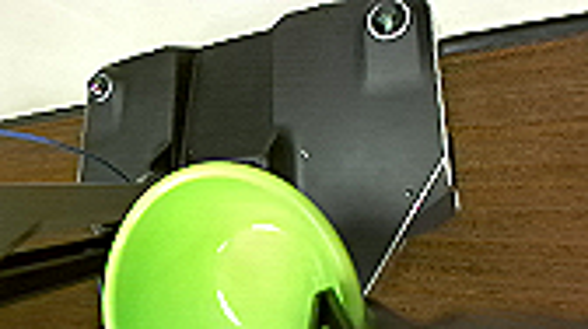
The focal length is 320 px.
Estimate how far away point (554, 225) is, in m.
0.56
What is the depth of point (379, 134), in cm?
41.1
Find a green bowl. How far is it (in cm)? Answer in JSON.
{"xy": [229, 253], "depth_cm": 17.7}
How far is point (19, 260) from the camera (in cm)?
23.3
